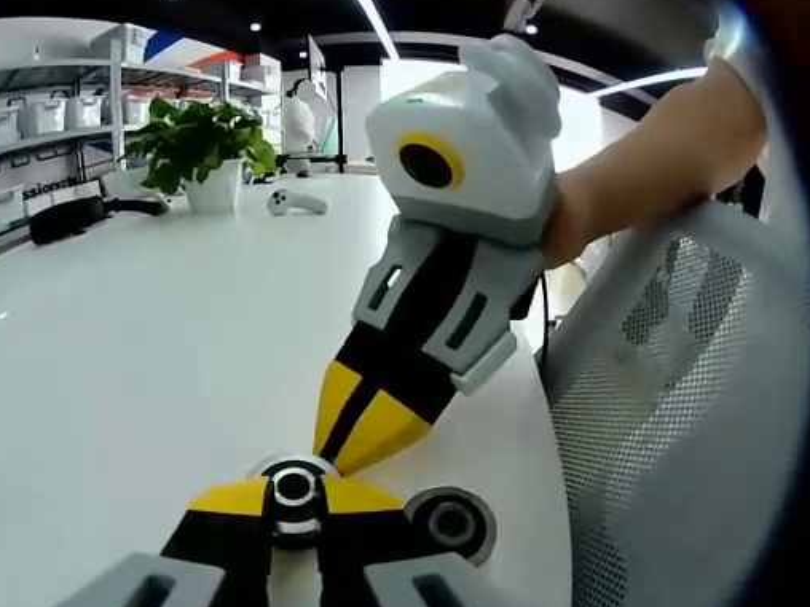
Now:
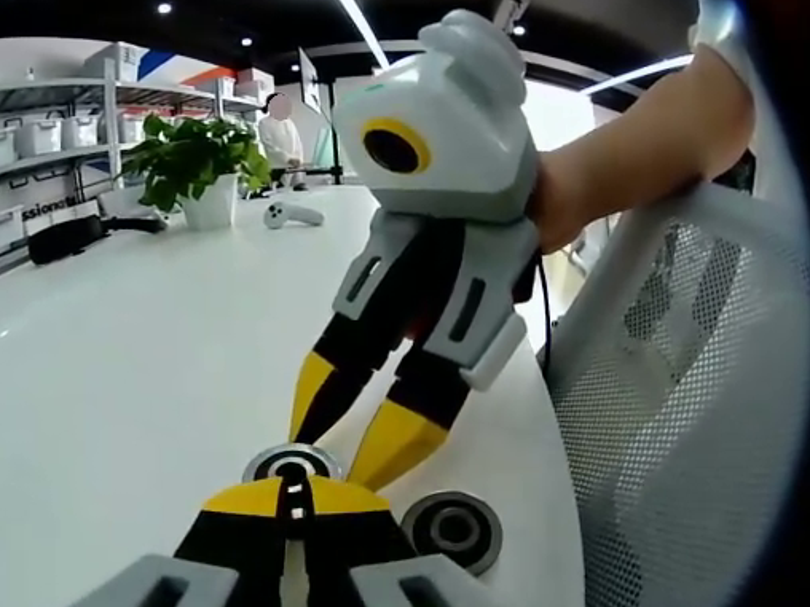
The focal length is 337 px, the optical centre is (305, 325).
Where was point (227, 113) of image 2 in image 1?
[233, 97]
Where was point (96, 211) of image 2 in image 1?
[98, 191]
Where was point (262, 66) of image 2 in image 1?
[269, 51]
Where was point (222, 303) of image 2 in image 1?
[225, 290]
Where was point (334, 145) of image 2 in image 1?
[339, 134]
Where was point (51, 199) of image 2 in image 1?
[53, 179]
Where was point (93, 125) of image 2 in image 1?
[97, 105]
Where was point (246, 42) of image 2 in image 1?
[255, 27]
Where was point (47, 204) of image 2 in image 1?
[48, 184]
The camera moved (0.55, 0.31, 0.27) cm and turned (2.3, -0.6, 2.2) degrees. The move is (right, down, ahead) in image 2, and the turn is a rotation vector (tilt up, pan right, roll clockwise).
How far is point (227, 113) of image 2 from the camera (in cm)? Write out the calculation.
Match in image 1: (233, 97)
Lens distortion: too large to triangulate
Estimated depth ~ 370.5 cm
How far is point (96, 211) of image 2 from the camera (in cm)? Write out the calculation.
Match in image 1: (98, 191)
Lens distortion: too large to triangulate
Estimated depth ~ 219.2 cm
